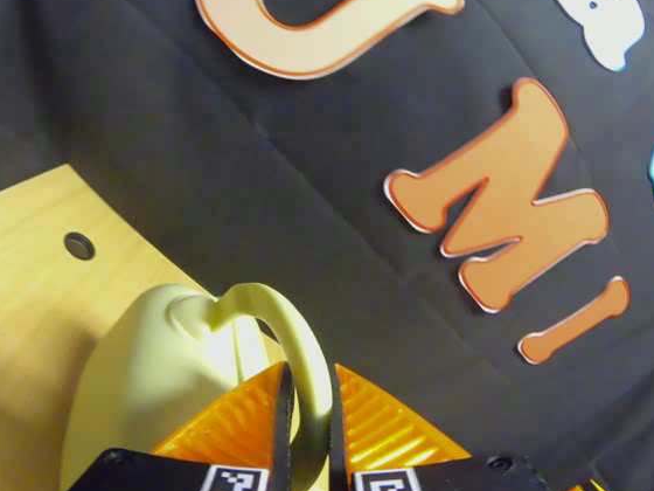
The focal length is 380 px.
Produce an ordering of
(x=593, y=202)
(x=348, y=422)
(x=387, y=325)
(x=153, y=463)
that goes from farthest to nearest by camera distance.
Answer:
(x=387, y=325) → (x=593, y=202) → (x=348, y=422) → (x=153, y=463)

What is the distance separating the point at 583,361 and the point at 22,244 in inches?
41.40

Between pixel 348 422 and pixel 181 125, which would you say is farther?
pixel 181 125

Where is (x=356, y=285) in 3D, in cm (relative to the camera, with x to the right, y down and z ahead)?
(5.3, 8.3, 66.0)

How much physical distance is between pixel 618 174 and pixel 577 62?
9.31 inches

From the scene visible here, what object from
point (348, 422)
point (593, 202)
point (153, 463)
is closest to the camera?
point (153, 463)

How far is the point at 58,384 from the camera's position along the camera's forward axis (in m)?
0.318

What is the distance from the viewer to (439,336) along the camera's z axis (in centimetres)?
71.4

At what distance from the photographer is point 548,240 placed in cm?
57.5

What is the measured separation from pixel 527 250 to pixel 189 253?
0.606 m

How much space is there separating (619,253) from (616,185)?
163 millimetres

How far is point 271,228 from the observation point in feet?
1.957

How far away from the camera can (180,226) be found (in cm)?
61.0

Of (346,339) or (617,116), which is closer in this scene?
(617,116)

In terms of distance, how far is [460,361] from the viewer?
74.7cm

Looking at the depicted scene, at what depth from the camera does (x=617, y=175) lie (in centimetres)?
50.1

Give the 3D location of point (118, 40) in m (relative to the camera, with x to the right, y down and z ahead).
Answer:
(-0.313, -0.337, 0.406)

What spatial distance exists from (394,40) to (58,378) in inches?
25.64

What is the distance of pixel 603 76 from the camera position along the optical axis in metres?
0.423

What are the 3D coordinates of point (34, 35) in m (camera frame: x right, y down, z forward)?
(-0.492, -0.376, 0.372)

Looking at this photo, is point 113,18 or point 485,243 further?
point 485,243

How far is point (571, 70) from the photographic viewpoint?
1.404 ft

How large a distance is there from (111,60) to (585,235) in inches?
34.11
